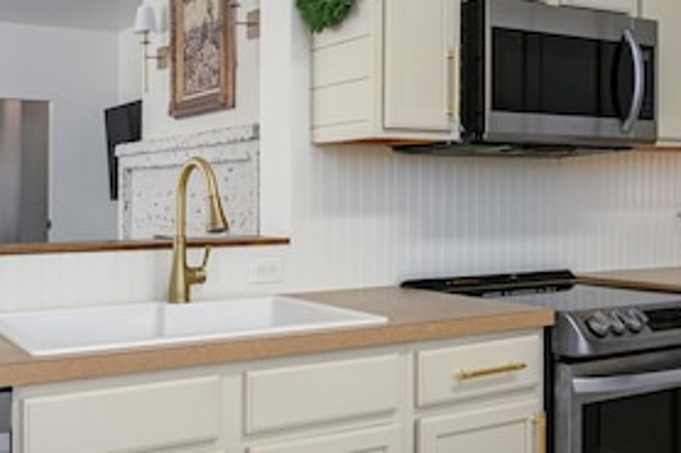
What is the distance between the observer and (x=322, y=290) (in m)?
2.50

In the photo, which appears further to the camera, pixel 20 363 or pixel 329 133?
pixel 329 133

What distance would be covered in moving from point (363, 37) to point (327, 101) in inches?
9.1

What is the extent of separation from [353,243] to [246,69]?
1974mm

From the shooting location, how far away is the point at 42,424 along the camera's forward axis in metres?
1.41

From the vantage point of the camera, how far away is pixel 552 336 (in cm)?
220

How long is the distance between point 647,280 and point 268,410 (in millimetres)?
1740

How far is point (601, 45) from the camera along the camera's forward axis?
2608 millimetres

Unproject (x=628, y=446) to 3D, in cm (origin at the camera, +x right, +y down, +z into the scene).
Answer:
(73, 57, 231)

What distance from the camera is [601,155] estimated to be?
10.7 ft

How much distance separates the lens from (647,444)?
7.72ft

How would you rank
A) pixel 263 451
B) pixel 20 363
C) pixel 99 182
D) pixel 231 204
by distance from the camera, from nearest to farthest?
pixel 20 363 < pixel 263 451 < pixel 231 204 < pixel 99 182

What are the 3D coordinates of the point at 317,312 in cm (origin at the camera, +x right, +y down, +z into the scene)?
(-7, 22, 215)

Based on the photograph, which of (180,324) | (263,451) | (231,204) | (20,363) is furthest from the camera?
(231,204)

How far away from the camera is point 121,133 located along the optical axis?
19.8 feet

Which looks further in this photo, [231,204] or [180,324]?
[231,204]

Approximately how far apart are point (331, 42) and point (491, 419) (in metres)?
1.09

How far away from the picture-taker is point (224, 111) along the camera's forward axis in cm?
443

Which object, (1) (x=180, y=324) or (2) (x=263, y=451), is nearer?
(2) (x=263, y=451)

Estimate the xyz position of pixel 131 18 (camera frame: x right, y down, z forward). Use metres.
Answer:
(-1.66, -1.65, 6.33)

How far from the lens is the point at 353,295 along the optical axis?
8.05 ft

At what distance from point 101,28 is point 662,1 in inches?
196

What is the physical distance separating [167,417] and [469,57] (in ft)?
4.36
